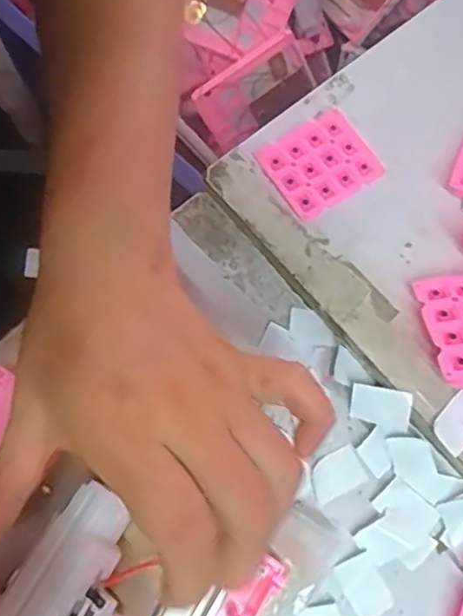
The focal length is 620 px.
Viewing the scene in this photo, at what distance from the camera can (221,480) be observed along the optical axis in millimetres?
217

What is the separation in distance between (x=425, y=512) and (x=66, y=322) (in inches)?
8.28

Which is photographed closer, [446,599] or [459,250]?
[446,599]

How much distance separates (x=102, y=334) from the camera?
0.23 meters

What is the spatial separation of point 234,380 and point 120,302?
2.10 inches

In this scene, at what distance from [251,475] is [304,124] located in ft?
0.73

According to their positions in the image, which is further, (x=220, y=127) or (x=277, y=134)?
(x=220, y=127)

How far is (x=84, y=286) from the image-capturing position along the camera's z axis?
9.56 inches

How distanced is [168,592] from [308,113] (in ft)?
0.90

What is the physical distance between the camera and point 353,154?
1.181 ft

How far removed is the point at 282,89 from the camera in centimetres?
71.1

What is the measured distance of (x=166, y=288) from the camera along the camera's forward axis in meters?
0.25

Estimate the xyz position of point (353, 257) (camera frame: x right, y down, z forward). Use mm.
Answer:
(68, -29, 352)

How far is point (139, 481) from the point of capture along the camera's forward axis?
206 millimetres

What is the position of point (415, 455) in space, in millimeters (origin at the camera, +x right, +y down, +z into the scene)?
(96, 77, 337)

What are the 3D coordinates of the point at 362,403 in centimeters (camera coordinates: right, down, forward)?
(6.9, 5.0, 33.9)

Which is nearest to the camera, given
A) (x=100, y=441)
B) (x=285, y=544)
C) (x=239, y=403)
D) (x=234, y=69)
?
(x=100, y=441)

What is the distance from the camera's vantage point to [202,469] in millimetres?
216

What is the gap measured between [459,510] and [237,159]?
223 millimetres

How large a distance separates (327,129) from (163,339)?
19.0cm

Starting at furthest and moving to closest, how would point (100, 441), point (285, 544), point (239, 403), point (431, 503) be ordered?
point (431, 503)
point (285, 544)
point (239, 403)
point (100, 441)

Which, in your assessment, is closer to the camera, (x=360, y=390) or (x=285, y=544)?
(x=285, y=544)

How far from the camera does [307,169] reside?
1.168 feet
